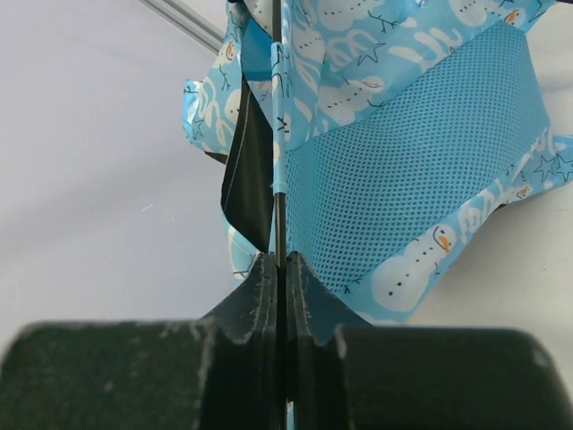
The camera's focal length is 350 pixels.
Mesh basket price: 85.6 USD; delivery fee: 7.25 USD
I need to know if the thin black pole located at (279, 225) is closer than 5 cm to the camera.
No.

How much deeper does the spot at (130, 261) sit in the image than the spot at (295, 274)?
45.2 cm.

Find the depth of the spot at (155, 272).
58.8 cm.

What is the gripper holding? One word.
Fabric

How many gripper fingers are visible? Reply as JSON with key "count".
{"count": 2}

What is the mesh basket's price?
The mesh basket's price is 85.6 USD.

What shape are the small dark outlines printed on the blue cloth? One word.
Star

